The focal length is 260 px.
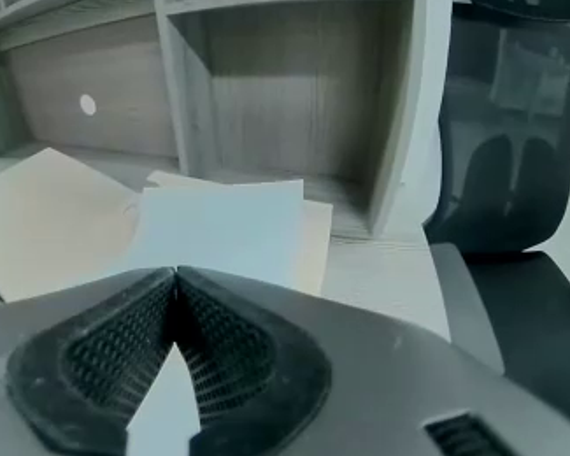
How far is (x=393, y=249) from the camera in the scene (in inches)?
14.09

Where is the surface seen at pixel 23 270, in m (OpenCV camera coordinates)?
(-0.305, 0.082, 0.234)

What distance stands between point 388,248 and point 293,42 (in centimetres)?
29.7

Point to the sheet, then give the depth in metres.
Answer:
(220,228), 0.290 metres

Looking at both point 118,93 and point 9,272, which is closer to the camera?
point 9,272

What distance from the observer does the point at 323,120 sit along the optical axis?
0.403m

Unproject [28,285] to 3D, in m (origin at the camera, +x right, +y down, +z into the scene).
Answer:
(-0.283, 0.095, 0.227)

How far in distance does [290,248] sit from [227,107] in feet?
0.878

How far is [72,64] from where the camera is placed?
34.2 cm

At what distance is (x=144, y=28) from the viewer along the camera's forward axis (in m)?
0.302

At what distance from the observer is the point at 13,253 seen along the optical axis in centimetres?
23.7

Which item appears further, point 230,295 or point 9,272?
point 9,272

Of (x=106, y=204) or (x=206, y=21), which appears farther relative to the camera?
(x=106, y=204)

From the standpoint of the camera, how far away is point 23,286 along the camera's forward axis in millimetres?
223

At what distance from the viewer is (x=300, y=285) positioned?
23.8 centimetres

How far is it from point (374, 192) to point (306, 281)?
0.623ft

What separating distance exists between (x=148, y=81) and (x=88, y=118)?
0.671 ft

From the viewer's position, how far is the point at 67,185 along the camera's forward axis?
33.9 centimetres
